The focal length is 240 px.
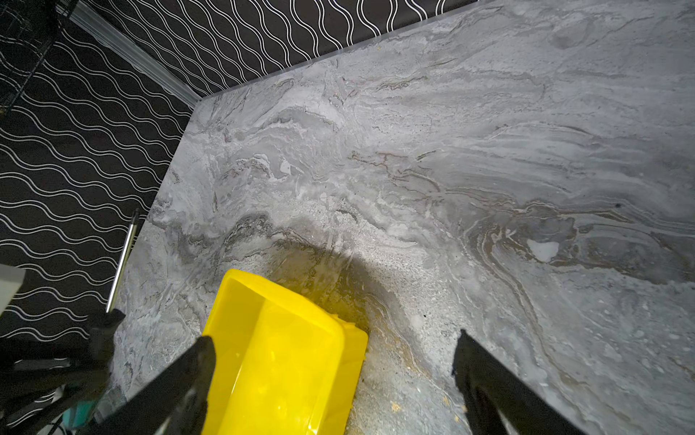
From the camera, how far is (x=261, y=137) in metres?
0.499

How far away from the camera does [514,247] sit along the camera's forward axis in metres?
0.224

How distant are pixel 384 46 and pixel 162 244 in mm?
602

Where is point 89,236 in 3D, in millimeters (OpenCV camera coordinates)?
(-619, 58, 608)

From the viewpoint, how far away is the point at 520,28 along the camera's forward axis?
11.46 inches

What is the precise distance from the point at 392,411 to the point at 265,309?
0.641ft

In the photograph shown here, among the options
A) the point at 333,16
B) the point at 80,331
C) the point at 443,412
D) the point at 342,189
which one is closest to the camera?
the point at 443,412

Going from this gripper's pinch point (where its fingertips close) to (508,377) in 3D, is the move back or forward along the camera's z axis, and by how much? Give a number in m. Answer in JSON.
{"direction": "back", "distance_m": 0.024}

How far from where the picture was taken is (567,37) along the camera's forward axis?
10.26 inches

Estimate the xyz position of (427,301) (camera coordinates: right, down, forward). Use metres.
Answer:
(0.092, 0.085, 0.245)

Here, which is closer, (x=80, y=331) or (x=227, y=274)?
(x=227, y=274)

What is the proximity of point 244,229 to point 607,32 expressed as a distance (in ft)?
1.673

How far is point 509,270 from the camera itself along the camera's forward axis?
0.220m

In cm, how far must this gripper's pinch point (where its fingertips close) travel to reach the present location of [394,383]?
18.6

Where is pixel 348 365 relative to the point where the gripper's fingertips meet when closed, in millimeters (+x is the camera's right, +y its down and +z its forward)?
(12, 78, 124)

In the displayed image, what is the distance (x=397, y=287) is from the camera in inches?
10.42

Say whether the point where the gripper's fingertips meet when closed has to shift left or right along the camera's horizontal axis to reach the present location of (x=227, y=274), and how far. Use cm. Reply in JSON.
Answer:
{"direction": "left", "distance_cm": 13.3}

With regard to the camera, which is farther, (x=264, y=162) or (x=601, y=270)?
(x=264, y=162)

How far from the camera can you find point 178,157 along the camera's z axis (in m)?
0.679

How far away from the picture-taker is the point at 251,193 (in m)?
0.452

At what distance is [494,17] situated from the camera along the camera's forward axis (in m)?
0.314

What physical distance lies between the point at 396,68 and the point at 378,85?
1.38 inches

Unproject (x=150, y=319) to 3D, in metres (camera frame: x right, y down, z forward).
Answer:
(-0.370, 0.200, 0.484)

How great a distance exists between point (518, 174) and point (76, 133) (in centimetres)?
89.6

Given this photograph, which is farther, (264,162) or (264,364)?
(264,162)

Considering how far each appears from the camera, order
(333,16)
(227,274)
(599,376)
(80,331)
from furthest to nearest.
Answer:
(80,331), (333,16), (227,274), (599,376)

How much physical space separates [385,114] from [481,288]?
246 millimetres
